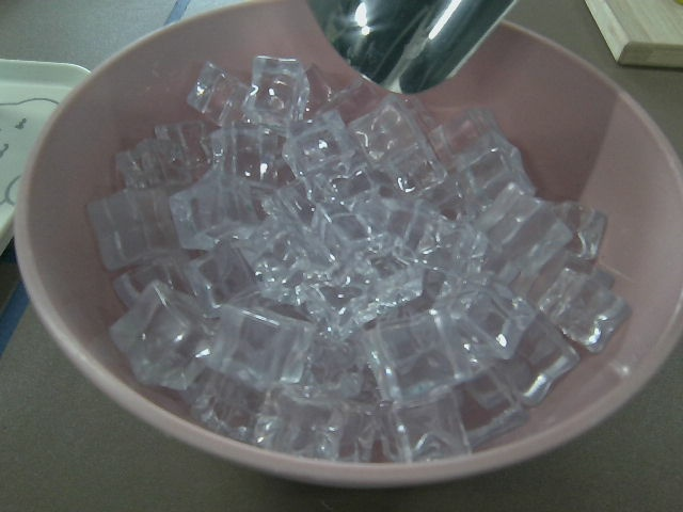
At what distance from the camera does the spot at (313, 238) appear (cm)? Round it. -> 19 centimeters.
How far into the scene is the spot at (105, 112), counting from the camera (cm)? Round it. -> Its depth is about 18 centimeters.
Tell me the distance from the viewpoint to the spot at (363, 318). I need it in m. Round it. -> Depth: 0.17 meters.
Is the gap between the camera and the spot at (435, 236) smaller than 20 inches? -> yes
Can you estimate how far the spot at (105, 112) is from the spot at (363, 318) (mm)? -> Just about 120 millimeters.
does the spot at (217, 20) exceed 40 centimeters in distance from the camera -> no
